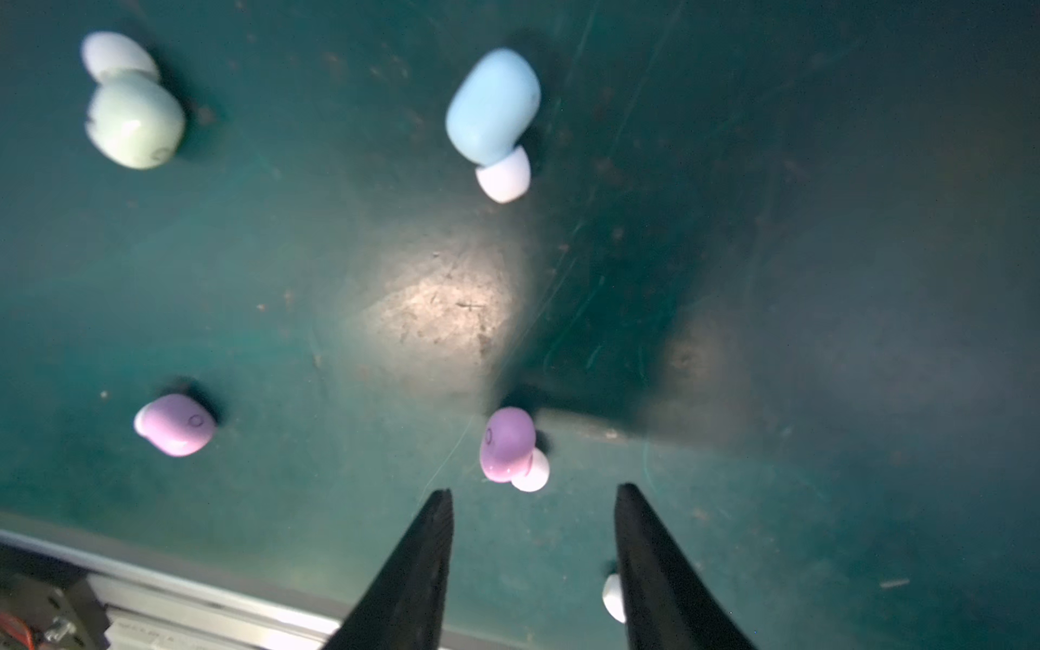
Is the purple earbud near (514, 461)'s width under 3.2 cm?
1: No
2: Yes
2
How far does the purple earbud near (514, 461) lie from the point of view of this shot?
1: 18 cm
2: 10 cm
2
